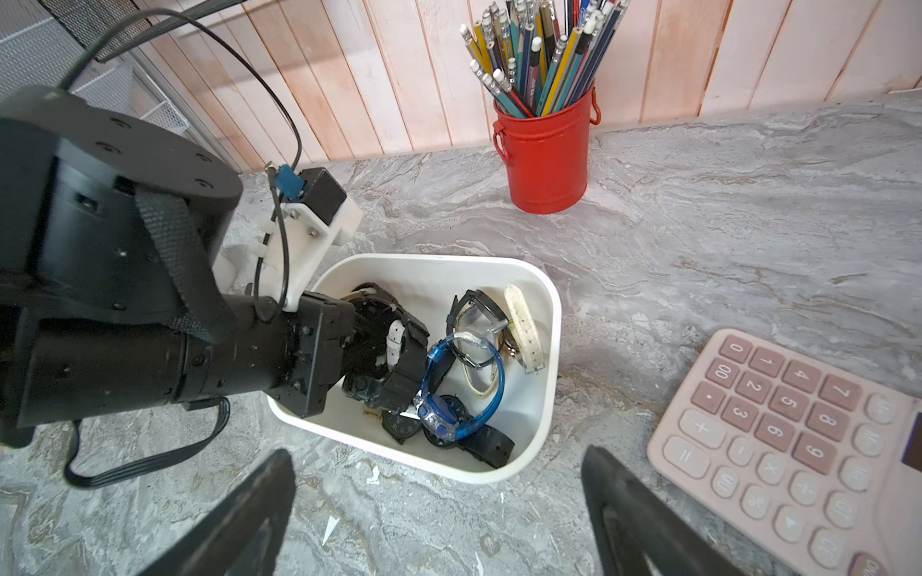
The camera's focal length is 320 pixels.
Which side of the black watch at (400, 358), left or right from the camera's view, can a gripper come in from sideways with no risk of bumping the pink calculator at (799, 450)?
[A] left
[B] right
A
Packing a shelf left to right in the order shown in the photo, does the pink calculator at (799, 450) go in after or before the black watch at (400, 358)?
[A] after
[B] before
A
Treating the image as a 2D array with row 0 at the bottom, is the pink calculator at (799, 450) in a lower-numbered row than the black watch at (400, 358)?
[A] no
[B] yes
B
